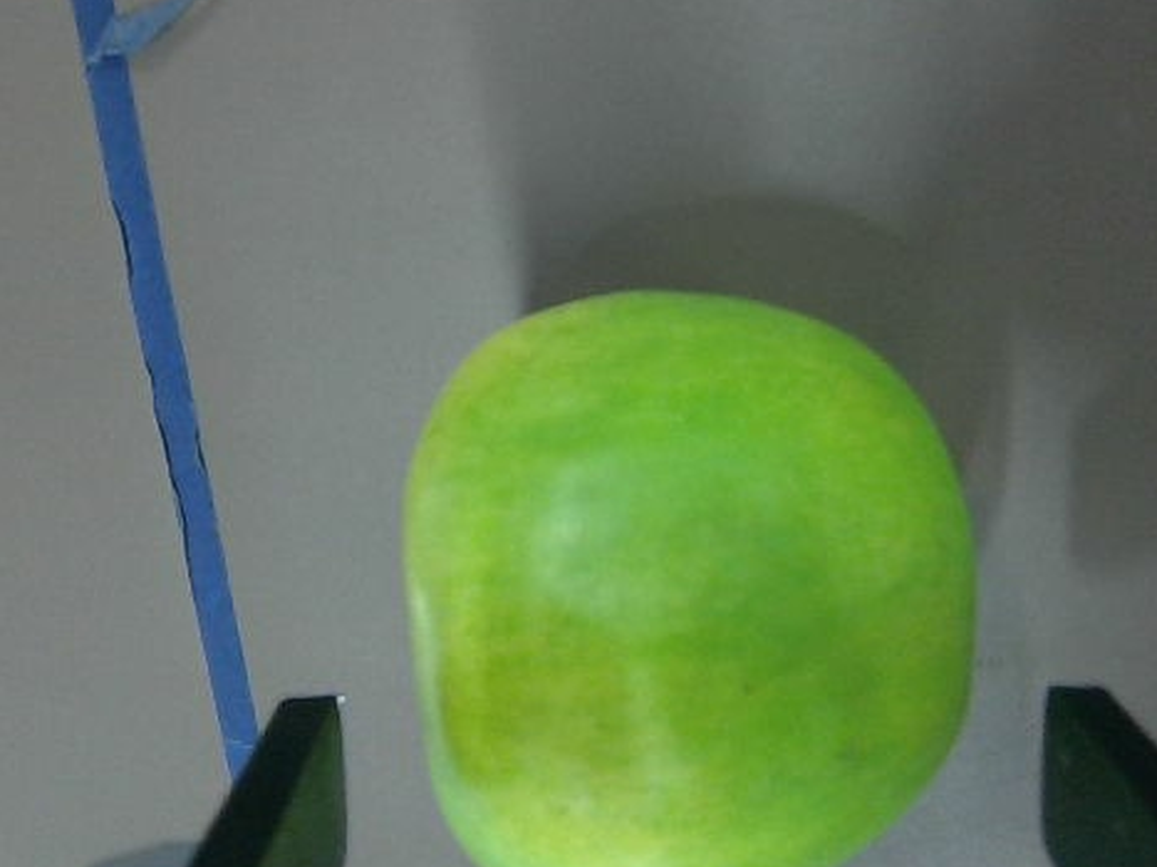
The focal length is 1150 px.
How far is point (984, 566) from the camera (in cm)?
18.9
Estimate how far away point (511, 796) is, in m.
0.130
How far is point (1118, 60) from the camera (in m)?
0.165
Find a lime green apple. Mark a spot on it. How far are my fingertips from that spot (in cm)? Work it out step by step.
Where the fingertips would meet: at (685, 716), depth ≈ 16.0 cm
Lime green apple: at (692, 553), depth ≈ 12.6 cm
Forward = object depth - fingertip depth = 12.6 - 16.0 = -3.4 cm
Right of the fingertips ≈ -0.2 cm
Down from the fingertips ≈ -3.0 cm
Total distance = √(forward² + right² + down²) = √((-3.4)² + (-0.2)² + (-3.0)²) = 4.5 cm
